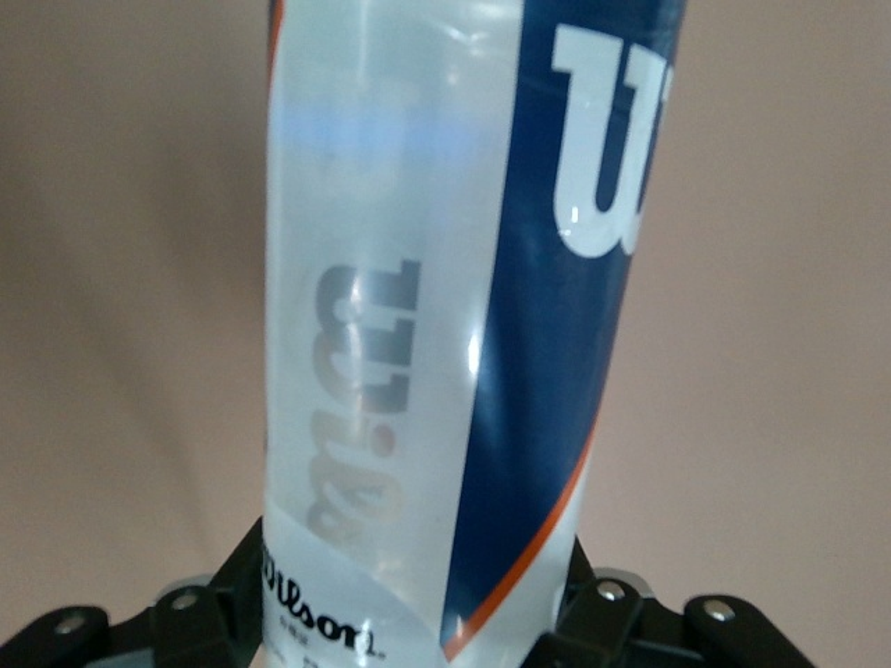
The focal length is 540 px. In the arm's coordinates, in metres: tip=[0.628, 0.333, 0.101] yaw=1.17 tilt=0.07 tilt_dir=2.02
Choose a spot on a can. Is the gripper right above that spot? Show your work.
Can: at (462, 145)
Spot straight below the gripper: (413, 532)
Error right in the image ≈ 0.010 m
Error up in the image ≈ 0.093 m
Image right, in the arm's axes = (cos(yaw), sin(yaw)) = (cos(1.17), sin(1.17)) = (0.390, 0.921)
Image up, in the arm's axes = (-sin(yaw), cos(yaw)) = (-0.921, 0.390)
Move = error right * image right + error up * image up = 0.010 * (0.390, 0.921) + 0.093 * (-0.921, 0.390) = (-0.082, 0.045) m
Goal = tip + move = (0.628, 0.333) + (-0.082, 0.045) = (0.546, 0.378) m
Distance to move = sqrt((-0.082)^2 + 0.045^2) = 0.094 m
Lined up (within 0.02 m)? 0.094 >= 0.02, so no
